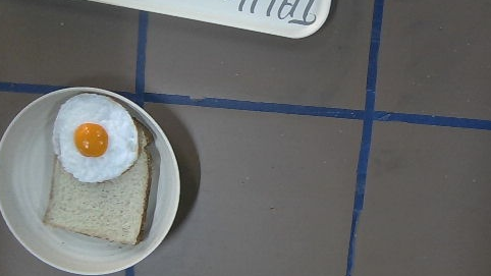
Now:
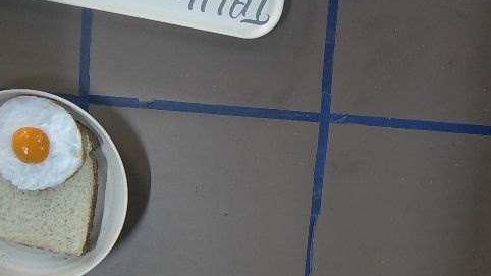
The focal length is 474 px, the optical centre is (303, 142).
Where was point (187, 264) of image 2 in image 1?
[234, 255]
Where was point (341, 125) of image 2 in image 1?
[385, 123]
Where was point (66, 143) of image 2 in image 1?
[123, 138]
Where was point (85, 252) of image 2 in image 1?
[138, 241]
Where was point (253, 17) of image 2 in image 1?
[300, 18]
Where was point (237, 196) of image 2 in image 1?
[283, 190]
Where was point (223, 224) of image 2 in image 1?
[269, 218]
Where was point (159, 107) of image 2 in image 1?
[209, 104]
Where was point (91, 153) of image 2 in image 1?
[145, 148]
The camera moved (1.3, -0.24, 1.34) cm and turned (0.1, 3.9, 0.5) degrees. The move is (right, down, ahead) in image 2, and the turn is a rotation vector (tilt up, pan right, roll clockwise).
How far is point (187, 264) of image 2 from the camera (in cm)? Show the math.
In image 1: (234, 255)
Lens distortion: small
With the camera's turn undone = (234, 255) rotated by (-0.1, -3.9, -0.5) degrees = (202, 258)
Parallax in x = 202 − 187 = 15 px
Pixels from centre = 202 − 303 = -101 px
Depth = (focal length × move right − pixels from centre × move ahead) / parallax = (474 × 1.3 − (-101) × 1.34) / 15 = (616.2 − (-135.34)) / 15 = 751.54 / 15 = 50.1 cm
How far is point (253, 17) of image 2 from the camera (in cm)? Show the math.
In image 1: (300, 18)
Lens distortion: small
With the camera's turn undone = (300, 18) rotated by (-0.1, -3.9, -0.5) degrees = (267, 19)
Parallax in x = 267 − 253 = 14 px
Pixels from centre = 267 − 303 = -36 px
Depth = (focal length × move right − pixels from centre × move ahead) / parallax = (474 × 1.3 − (-36) × 1.34) / 14 = (616.2 − (-48.24)) / 14 = 664.44 / 14 = 47.5 cm
